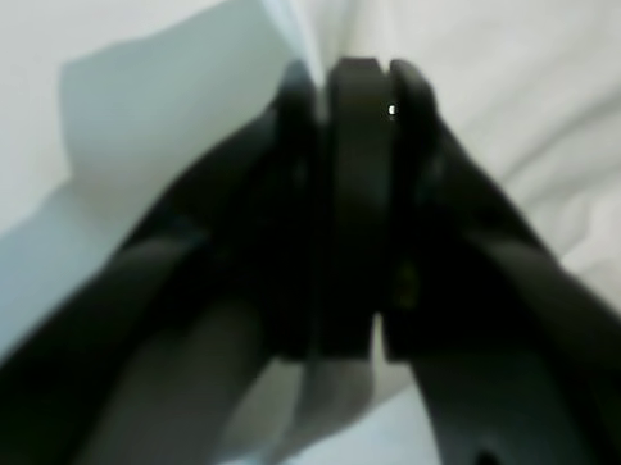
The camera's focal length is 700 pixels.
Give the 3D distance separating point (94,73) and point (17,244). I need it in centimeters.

4.7

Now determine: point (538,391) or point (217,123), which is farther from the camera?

point (217,123)

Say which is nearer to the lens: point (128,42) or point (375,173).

point (375,173)

